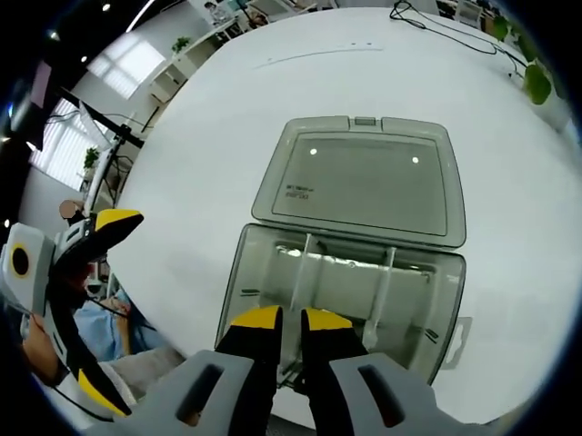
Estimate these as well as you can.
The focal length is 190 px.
Which is farther away in this picture, the spot at column 345, row 279 or the spot at column 390, row 79? -> spot at column 390, row 79
depth from camera for the spot at column 322, row 229
Measure in millimetres. Digits only. -> 134
How far off is the spot at column 194, row 75 from whoever took this picture? Measure in millimetres. Digits only. -> 565
